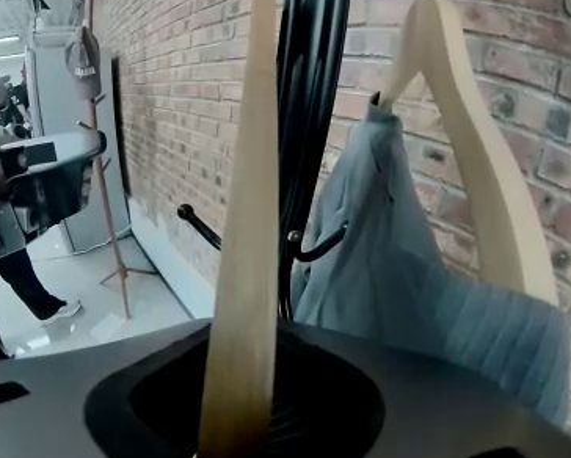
spatial distance the black coat rack near (312,39) to point (167,182)	1138 mm
depth reading for the black coat rack near (312,39)	133 mm
distance camera to point (443,245)	390 mm
point (141,148) range from camera	1193 mm
point (96,245) camera distance	1566 mm
